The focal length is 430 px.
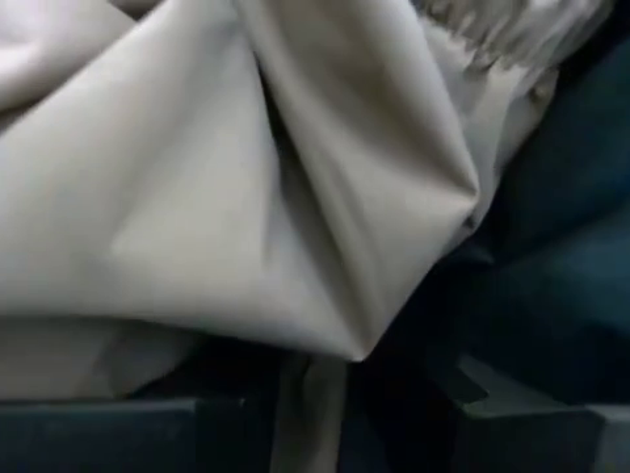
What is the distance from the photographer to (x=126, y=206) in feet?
0.20

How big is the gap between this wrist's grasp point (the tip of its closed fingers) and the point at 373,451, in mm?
34

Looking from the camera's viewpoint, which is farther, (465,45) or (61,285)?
(465,45)

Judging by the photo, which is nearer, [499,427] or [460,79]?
[499,427]

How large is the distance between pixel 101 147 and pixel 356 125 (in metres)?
0.04

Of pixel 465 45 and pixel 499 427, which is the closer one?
pixel 499 427

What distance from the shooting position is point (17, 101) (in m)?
0.06

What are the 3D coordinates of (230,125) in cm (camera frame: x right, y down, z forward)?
(-1.4, -1.8, 6.9)

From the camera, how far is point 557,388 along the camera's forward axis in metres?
0.08

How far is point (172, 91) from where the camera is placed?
64 millimetres

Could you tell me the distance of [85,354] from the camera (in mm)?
67

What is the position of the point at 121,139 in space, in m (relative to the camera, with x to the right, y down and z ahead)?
(-0.029, -0.014, 0.060)

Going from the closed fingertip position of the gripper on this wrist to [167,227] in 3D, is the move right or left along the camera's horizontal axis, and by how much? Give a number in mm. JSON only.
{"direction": "left", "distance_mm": 25}

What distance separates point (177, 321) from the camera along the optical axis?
64 millimetres

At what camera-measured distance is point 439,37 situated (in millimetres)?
79

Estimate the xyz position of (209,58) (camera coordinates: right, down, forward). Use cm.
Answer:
(-1.7, -2.8, 6.7)

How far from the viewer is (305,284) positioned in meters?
0.07

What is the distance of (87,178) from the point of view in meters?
0.06

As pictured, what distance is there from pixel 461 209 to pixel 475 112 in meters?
0.02

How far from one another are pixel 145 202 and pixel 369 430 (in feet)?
0.22

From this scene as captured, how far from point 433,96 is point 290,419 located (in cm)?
6.8

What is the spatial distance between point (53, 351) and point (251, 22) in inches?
2.46

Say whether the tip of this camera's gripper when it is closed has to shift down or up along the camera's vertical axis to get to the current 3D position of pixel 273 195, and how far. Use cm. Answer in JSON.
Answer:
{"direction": "up", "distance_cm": 2.6}

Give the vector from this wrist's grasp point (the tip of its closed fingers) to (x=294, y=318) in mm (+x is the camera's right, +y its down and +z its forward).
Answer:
(-5, -6, -41)
